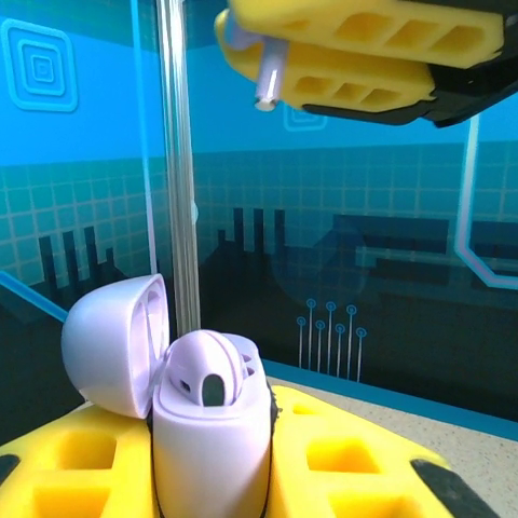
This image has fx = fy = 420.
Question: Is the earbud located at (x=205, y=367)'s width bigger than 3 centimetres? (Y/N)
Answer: N.

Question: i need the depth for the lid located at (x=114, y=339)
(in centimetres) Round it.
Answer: Somewhere near 7 centimetres.

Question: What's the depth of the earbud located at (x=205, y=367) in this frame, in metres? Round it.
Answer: Estimated at 0.07 metres.

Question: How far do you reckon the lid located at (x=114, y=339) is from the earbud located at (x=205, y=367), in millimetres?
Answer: About 15 millimetres apart.

